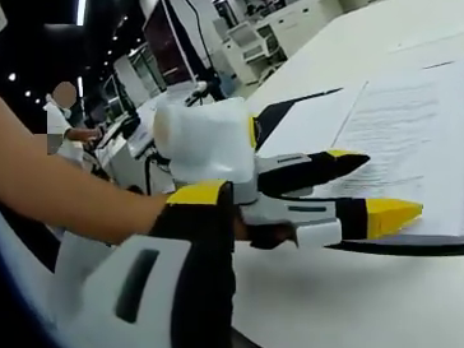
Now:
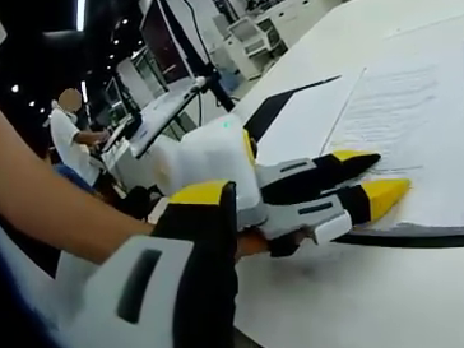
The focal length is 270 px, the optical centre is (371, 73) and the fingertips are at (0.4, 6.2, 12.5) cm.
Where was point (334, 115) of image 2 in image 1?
[336, 127]
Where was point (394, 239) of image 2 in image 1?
[392, 247]
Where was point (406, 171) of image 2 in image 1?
[405, 183]
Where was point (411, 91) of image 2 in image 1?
[411, 106]
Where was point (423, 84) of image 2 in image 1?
[424, 101]
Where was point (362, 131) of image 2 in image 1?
[363, 143]
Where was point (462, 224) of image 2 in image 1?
[459, 234]
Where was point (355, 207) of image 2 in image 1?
[352, 218]
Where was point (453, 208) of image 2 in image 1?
[450, 220]
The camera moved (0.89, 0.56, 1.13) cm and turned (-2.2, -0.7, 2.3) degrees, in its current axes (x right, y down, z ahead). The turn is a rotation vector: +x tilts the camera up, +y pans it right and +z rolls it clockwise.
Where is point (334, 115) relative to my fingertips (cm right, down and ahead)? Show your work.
Same point in image 1: (336, 127)
Lens distortion: small
With the camera's turn undone = (336, 127) rotated by (2.2, 0.7, -2.3) degrees = (342, 118)
Shift in x = 342 - 334 = 8 px, too small to triangulate
Depth ≈ 38.7 cm
Right of the camera = (x - centre x) * depth / focal length = (334 - 371) * 38.7 / 270 = -5.3 cm
Down from the camera = (y - centre y) * depth / focal length = (115 - 73) * 38.7 / 270 = 6.0 cm
Offset = (right, down, depth) - fingertips = (-5.3, 6.0, 38.7) - (0.4, 6.2, 12.5) = (-5.7, -0.2, 26.2) cm
Would the fingertips close on that exact spot? no
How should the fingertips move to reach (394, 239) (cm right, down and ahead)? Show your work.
Same point in image 1: (392, 247)
Lens distortion: too large to triangulate
Depth ≈ 19.1 cm
Right of the camera ≈ 1.9 cm
Down from the camera ≈ 13.6 cm
Offset = (right, down, depth) - fingertips = (1.9, 13.6, 19.1) - (0.4, 6.2, 12.5) = (1.5, 7.4, 6.6) cm
Would the fingertips close on that exact spot? no
